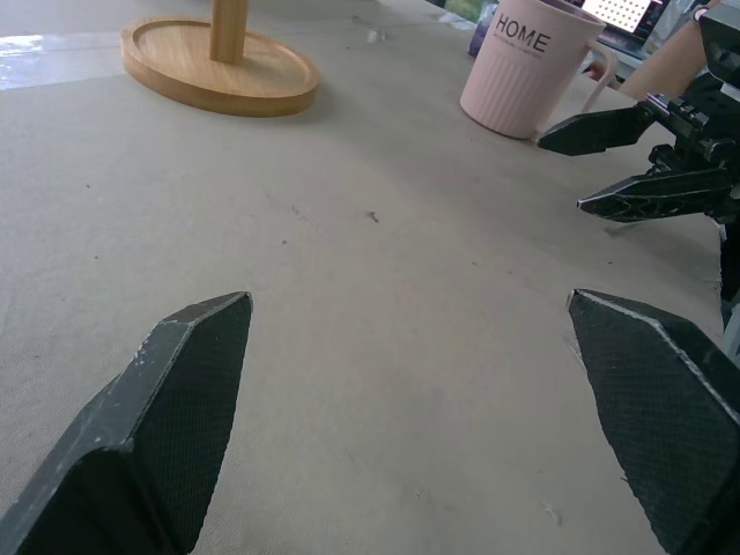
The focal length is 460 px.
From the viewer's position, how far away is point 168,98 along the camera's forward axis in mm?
271

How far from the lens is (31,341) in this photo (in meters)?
0.14

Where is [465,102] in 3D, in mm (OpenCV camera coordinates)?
(80, -151, 392)

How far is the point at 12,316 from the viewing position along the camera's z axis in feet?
0.47

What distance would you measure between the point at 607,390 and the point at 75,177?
218 mm

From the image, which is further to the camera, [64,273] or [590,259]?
[590,259]

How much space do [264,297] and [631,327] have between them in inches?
5.28

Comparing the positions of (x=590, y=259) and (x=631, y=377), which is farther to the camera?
(x=590, y=259)

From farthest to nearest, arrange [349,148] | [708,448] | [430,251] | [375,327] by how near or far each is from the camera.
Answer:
1. [349,148]
2. [430,251]
3. [375,327]
4. [708,448]

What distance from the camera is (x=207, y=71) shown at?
290 mm

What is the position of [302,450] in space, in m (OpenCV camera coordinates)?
(-0.021, 0.053, 0.140)

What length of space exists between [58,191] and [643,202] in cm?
29.3

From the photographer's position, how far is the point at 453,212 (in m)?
0.27

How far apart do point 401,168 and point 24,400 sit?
0.743 ft

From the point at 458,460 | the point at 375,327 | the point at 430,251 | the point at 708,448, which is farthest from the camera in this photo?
the point at 430,251

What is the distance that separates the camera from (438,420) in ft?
0.53

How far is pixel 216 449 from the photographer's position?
0.08m

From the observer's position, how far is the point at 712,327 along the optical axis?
10.16 inches

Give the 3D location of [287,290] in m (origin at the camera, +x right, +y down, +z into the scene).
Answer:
(-0.034, 0.005, 0.186)

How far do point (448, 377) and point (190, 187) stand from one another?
0.15 meters

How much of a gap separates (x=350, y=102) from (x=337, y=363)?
244 mm

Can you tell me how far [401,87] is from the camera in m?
0.40
